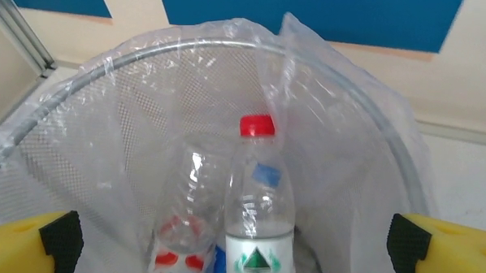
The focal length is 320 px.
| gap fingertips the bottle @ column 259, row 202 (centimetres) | 18.4 |
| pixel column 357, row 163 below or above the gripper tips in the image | above |
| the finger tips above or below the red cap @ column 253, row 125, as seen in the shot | below |
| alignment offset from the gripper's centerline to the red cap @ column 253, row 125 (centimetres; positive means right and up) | (1.6, -6.2) |
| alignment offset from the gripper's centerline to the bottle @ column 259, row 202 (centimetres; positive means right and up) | (2.1, -11.7) |
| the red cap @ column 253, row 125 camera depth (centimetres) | 28.0 |
